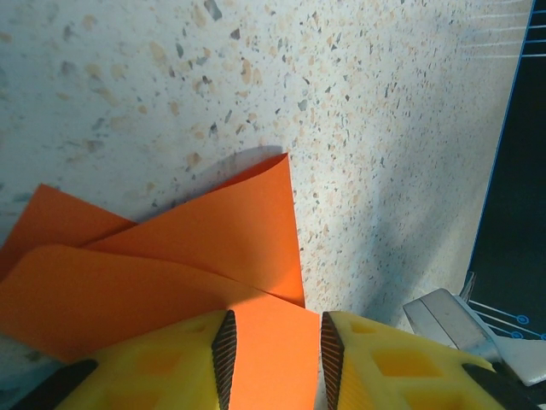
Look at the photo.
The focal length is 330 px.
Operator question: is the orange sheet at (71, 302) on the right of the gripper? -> nope
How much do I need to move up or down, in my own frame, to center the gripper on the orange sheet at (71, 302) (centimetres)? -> up by 2.8
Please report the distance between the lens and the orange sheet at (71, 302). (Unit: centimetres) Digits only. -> 6.2
